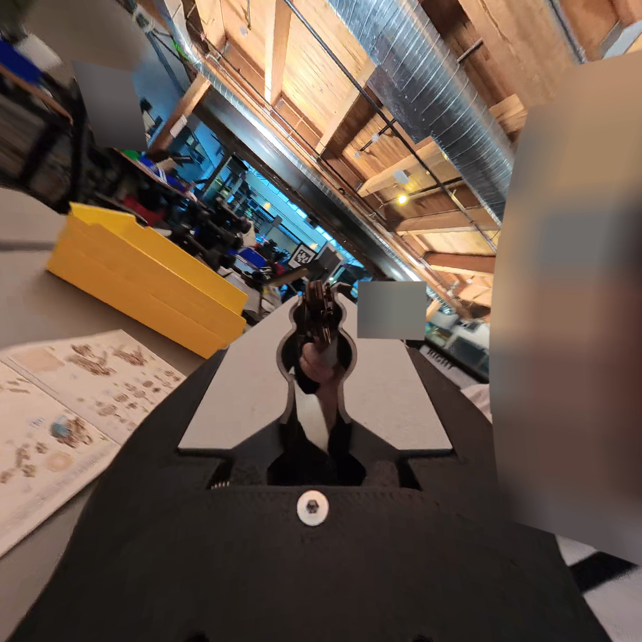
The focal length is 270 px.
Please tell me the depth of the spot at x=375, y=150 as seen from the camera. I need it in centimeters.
approx. 456 centimeters
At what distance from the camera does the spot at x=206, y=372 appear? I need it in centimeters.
approx. 9 centimeters
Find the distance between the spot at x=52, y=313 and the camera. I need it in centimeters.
approx. 32 centimeters
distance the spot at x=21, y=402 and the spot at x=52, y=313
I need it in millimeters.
approx. 157 millimeters
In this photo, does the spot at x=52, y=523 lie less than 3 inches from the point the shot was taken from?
no
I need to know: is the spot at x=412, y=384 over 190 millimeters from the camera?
no
